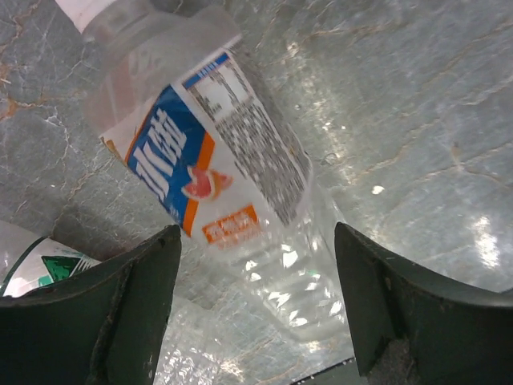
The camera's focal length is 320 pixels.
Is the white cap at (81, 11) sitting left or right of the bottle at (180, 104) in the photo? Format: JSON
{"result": "left"}
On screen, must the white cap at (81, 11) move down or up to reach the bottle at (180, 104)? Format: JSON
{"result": "down"}
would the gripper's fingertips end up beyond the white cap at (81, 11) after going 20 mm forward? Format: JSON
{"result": false}
